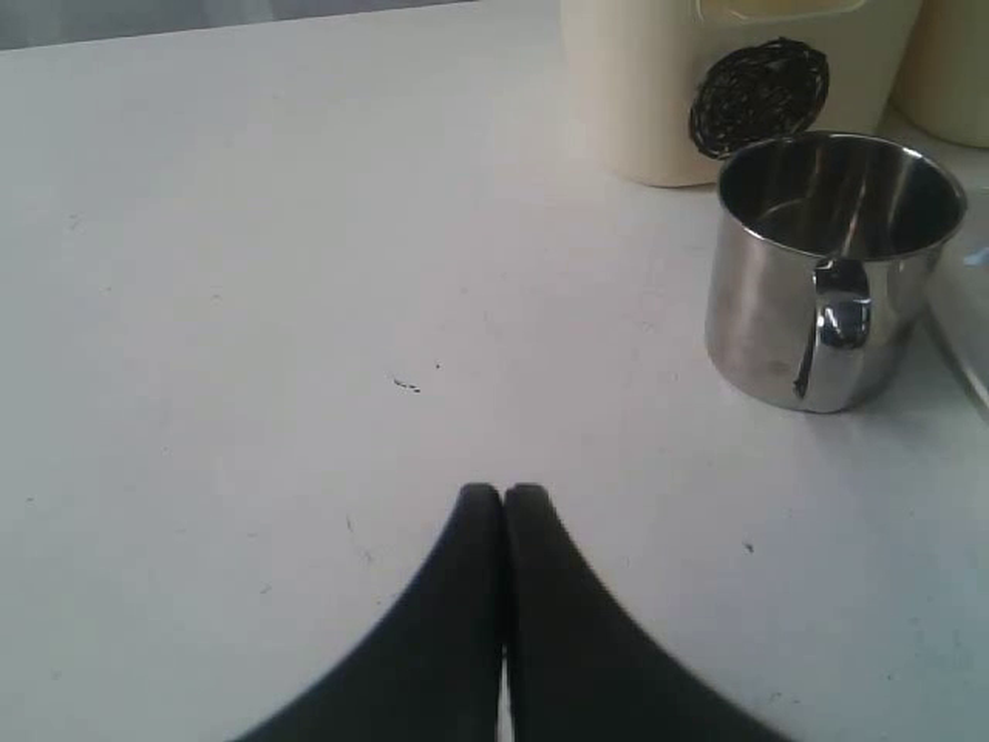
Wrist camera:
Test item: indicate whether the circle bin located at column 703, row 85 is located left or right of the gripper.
right
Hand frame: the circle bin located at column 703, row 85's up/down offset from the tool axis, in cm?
5.5 centimeters up
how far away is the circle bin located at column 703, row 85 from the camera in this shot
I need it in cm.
37.4 centimeters
